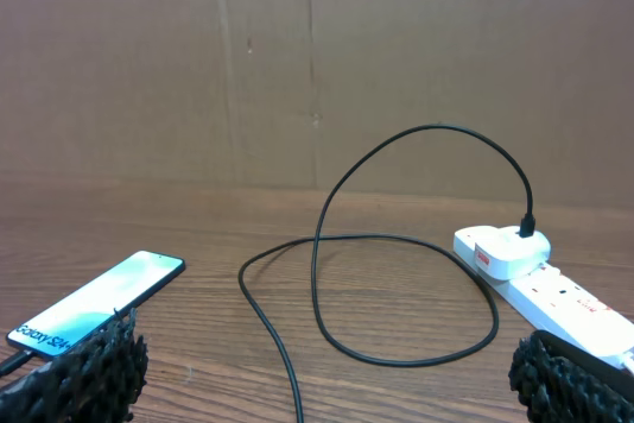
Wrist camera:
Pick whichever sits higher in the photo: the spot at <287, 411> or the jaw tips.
the jaw tips
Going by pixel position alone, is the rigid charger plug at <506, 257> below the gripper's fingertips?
no
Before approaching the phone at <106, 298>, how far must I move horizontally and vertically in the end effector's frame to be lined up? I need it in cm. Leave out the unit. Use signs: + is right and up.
[-23.9, -17.6]
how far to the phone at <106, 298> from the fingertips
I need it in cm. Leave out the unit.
38.4
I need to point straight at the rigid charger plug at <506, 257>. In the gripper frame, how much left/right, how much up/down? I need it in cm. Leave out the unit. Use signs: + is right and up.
[15.8, -12.3]
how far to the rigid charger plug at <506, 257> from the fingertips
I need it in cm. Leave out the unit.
31.4
